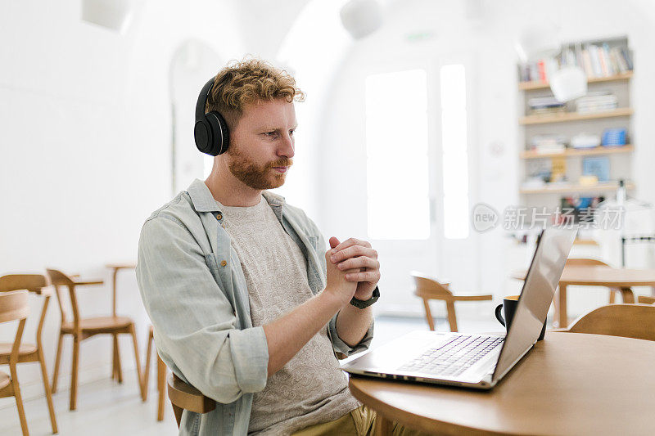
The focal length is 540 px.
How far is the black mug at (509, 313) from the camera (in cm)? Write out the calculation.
Opposite edges: (498, 304), (543, 339)
Real size ≈ 12.4 cm
Size in the image = √((543 - 498)² + (339 - 304)²) = 57 px
Distance = focal length · real size / size in the image = 540 · 12.4 / 57 = 117.5 cm
